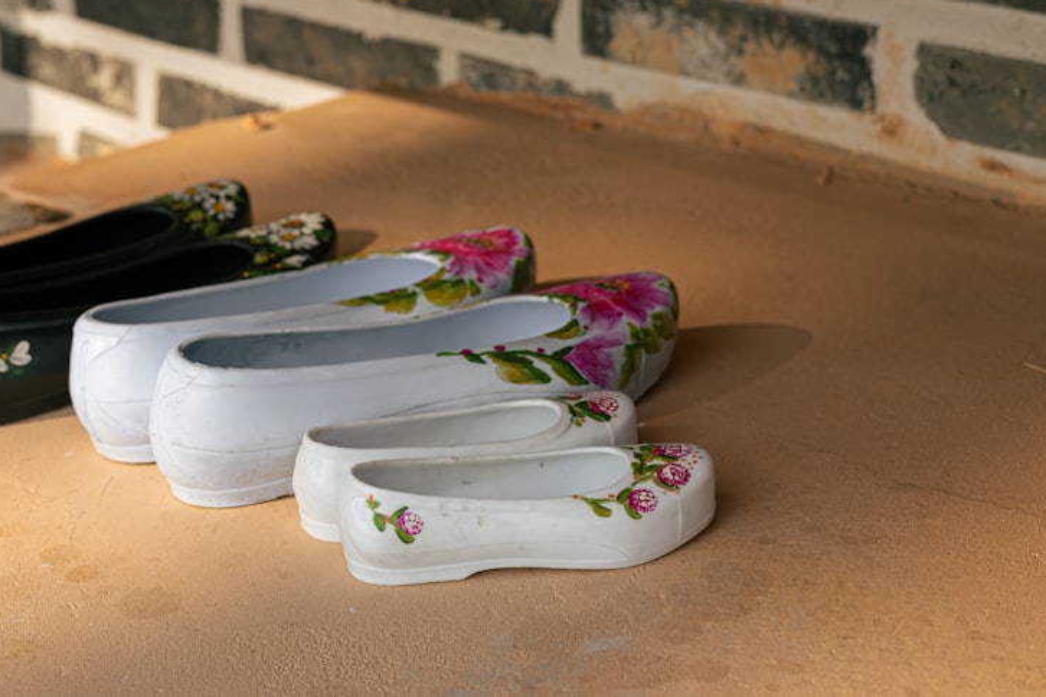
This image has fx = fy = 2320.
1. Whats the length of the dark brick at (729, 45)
19 cm
